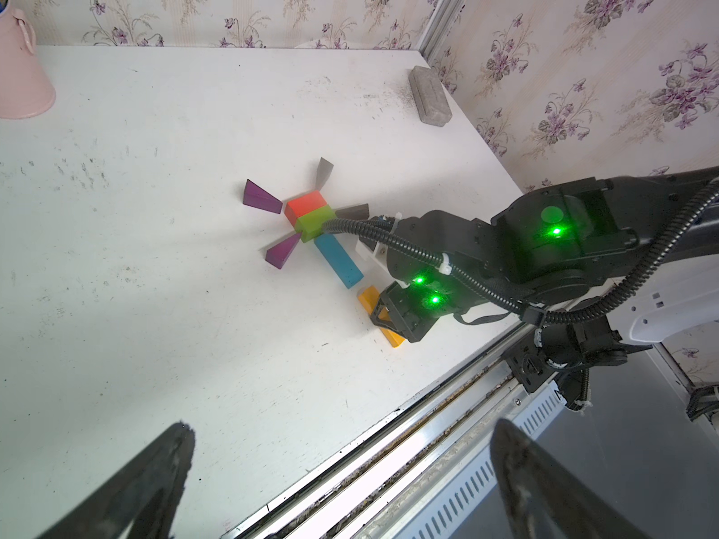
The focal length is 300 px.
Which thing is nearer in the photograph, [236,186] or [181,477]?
[181,477]

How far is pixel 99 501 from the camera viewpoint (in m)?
0.063

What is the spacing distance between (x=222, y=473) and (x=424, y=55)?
1100mm

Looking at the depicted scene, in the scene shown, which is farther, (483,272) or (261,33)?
(261,33)

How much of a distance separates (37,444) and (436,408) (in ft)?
1.494

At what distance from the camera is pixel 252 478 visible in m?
0.331

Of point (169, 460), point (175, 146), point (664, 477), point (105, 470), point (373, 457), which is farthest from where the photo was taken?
point (664, 477)

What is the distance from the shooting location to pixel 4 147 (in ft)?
1.186

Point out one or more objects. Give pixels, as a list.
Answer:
- green brick (315, 223)

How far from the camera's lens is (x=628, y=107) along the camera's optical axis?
0.636 metres

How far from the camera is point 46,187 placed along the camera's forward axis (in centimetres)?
36.3

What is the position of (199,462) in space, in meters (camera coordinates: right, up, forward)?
(-0.173, -0.194, 0.318)

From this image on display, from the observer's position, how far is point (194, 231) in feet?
1.357

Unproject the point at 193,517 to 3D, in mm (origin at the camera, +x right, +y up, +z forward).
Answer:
(-168, -234, 300)

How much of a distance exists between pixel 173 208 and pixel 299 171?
20.9cm

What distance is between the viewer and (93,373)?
311mm

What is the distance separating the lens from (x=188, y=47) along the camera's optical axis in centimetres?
57.4

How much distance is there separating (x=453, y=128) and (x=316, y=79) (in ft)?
1.154
